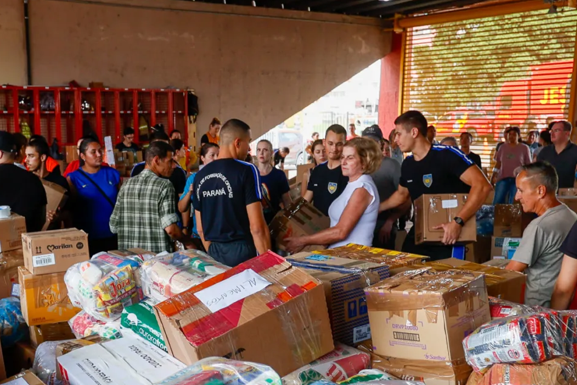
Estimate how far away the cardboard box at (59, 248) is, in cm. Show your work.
Edge pixels: (23, 255), (88, 248)
Actual size ≈ 30.8 cm
Size in the image = √((88 - 23)² + (255 - 248)²) = 65 px
Focal length ≈ 660 px
Distance from the camera = focal length × actual size / size in the image = 660 × 30.8 / 65 = 312.7 cm
